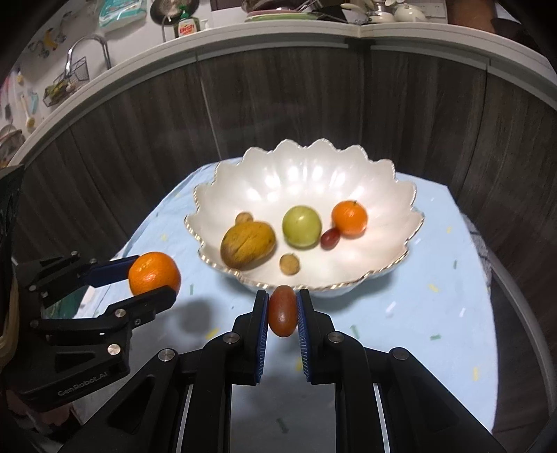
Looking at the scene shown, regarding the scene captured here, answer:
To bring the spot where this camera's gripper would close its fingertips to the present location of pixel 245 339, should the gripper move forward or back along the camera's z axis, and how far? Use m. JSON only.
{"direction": "back", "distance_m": 0.053}

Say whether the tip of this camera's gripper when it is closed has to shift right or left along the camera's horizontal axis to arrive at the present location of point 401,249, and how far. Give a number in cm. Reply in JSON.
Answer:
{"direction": "right", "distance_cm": 11.0}

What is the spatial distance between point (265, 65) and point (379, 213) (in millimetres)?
437

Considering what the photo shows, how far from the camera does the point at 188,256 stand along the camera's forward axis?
277 mm

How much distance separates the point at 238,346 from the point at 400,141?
56.2 centimetres

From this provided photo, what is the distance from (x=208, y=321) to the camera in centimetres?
21.1

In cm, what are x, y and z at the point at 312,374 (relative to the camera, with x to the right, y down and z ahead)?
(1.0, 4.5, 6.2)

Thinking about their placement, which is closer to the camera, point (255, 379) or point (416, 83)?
point (255, 379)

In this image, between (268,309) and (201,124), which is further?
(201,124)

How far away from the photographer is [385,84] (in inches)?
15.25

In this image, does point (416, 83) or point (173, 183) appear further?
point (173, 183)

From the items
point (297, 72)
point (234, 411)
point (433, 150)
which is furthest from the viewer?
point (297, 72)

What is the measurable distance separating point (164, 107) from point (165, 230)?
1.069 feet

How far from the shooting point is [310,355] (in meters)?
0.07

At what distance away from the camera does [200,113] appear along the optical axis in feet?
1.42

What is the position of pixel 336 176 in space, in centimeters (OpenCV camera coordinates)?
(8.9, -10.2, 32.6)

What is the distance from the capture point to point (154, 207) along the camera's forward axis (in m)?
0.57

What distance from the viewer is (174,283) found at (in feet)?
0.47

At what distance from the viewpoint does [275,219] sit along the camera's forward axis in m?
0.30

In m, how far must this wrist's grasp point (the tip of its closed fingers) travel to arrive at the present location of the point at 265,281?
0.10

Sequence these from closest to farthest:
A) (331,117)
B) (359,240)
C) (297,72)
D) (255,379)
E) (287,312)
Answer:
1. (255,379)
2. (287,312)
3. (359,240)
4. (297,72)
5. (331,117)

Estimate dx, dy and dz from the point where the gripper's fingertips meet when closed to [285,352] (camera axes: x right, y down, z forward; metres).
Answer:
(0.003, 0.068, 0.053)

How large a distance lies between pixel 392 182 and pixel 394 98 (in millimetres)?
324

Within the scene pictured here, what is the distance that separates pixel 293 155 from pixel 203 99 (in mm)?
294

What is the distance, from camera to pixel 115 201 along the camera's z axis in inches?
19.76

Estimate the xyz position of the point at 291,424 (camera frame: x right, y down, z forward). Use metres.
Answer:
(0.009, 0.155, 0.132)

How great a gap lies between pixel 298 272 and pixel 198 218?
0.436ft
